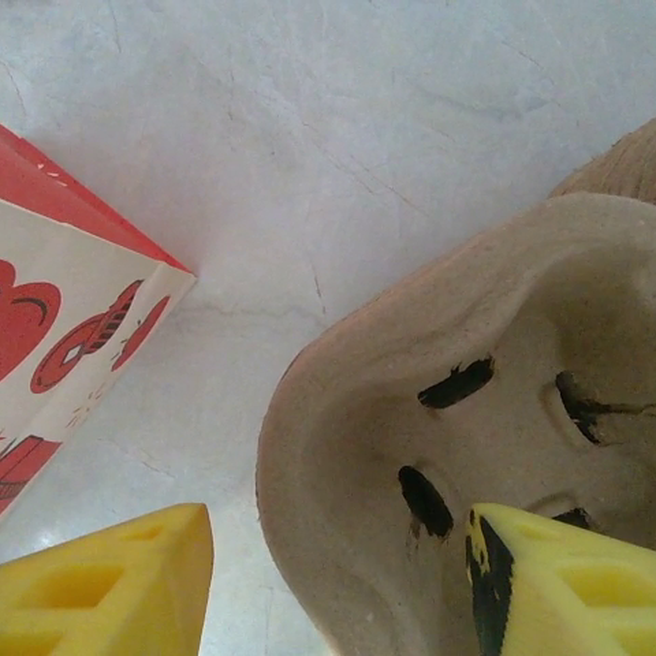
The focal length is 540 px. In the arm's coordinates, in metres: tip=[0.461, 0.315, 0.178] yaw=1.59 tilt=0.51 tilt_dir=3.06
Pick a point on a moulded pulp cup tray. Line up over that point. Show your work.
Moulded pulp cup tray: pixel (514, 356)
Spot straight below the gripper: (334, 509)
Error right in the picture: about 0.051 m
Error up in the picture: about 0.030 m
Picture right, in the arm's axes = (cos(yaw), sin(yaw)) = (cos(1.59), sin(1.59)) = (-0.019, 1.000)
Picture up, in the arm's axes = (-sin(yaw), cos(yaw)) = (-1.000, -0.019)
Move = error right * picture right + error up * picture up = 0.051 * (-0.019, 1.000) + 0.030 * (-1.000, -0.019) = (-0.031, 0.050) m
Target = tip + move = (0.461, 0.315) + (-0.031, 0.050) = (0.430, 0.365) m
Distance to move = sqrt((-0.031)^2 + 0.050^2) = 0.059 m
Lined up before moving (within 0.02 m)? 0.059 >= 0.02, so no
